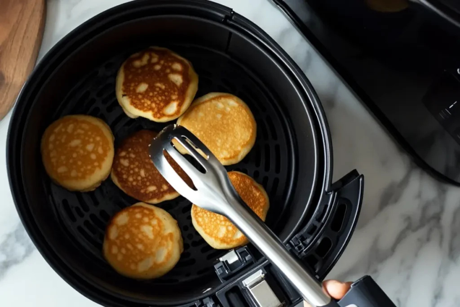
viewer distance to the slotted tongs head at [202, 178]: 45.7 cm
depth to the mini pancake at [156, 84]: 52.9 cm
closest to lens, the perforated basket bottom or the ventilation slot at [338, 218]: the ventilation slot
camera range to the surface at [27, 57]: 52.0 cm
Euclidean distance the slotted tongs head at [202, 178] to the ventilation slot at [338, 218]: 10.2 cm
